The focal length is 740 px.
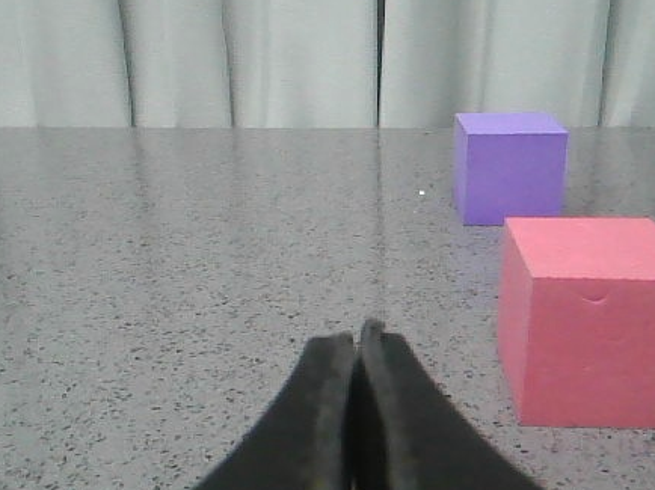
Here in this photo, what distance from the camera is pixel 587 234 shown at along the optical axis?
0.289 metres

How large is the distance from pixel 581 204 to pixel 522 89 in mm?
240

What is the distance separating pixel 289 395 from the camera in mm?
97

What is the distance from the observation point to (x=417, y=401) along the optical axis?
0.095 metres

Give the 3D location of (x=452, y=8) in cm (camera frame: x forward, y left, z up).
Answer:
(68.6, -11.7, 22.3)

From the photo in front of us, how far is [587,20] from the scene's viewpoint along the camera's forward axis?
0.671 m

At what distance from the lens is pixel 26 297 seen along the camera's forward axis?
391 mm

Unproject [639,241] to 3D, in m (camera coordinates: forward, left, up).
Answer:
(0.279, -0.119, 0.001)

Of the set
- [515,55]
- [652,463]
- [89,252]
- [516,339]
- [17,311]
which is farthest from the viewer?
[515,55]

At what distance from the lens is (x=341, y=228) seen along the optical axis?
470 millimetres

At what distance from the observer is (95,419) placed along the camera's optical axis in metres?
0.289

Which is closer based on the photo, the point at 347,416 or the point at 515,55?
the point at 347,416

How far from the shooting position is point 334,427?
89 mm

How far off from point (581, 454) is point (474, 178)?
8.87 inches

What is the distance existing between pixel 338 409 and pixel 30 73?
715mm

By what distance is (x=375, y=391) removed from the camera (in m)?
0.099

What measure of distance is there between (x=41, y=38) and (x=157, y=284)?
1.357 feet

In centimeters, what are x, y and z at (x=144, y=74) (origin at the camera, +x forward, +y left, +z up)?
(72.6, 17.9, 16.7)

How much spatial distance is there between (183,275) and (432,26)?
0.398 meters

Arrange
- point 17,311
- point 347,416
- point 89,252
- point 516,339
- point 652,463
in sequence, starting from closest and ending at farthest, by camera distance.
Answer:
point 347,416, point 652,463, point 516,339, point 17,311, point 89,252

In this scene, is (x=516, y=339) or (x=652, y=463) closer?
(x=652, y=463)

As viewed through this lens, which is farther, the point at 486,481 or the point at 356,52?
the point at 356,52

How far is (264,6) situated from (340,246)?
0.346 metres
